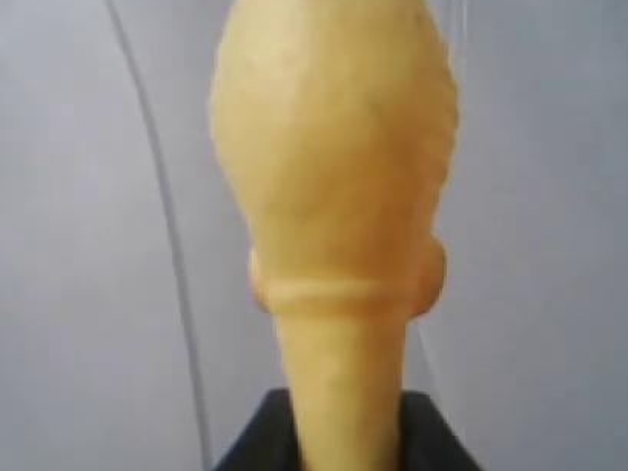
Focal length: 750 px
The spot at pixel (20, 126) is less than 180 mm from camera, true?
No
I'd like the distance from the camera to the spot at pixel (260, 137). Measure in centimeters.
9.3 cm
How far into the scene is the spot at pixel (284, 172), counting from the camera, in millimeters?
93 mm
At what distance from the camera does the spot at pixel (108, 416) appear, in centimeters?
33.6 cm
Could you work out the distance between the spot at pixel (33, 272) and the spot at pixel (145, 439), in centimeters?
8.9 cm
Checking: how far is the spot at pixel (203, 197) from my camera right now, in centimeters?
37.9 cm
